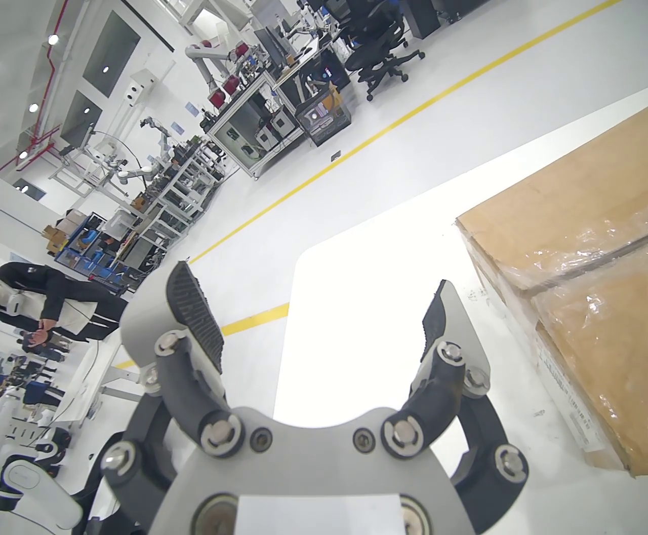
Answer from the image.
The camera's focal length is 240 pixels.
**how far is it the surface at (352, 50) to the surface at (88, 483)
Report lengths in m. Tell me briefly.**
Just about 4.73m.

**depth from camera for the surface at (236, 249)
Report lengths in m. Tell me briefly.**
I'd say 2.64m.

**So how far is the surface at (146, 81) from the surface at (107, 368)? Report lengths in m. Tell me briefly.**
They're about 6.17m apart.

